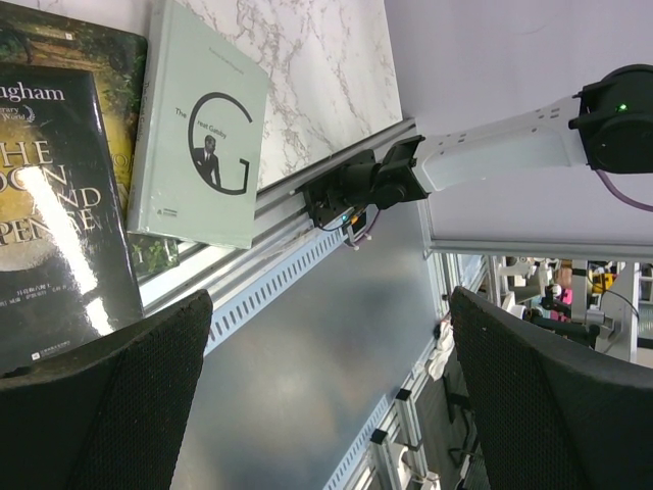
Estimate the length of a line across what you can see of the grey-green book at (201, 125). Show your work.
True span ~ 21.4 cm
Edges: (188, 239), (213, 30)
Apparent span = sqrt((213 - 188)**2 + (239 - 30)**2) = 210 px
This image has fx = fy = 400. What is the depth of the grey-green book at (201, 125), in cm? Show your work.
Distance from the camera = focal length * true span / apparent span = 400 * 21.4 / 210 = 40.8 cm
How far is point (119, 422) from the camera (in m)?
0.09
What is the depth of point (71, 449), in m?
0.07
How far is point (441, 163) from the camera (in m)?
0.50
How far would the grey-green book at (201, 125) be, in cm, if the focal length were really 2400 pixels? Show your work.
Distance from the camera = focal length * true span / apparent span = 2400 * 21.4 / 210 = 244.6 cm
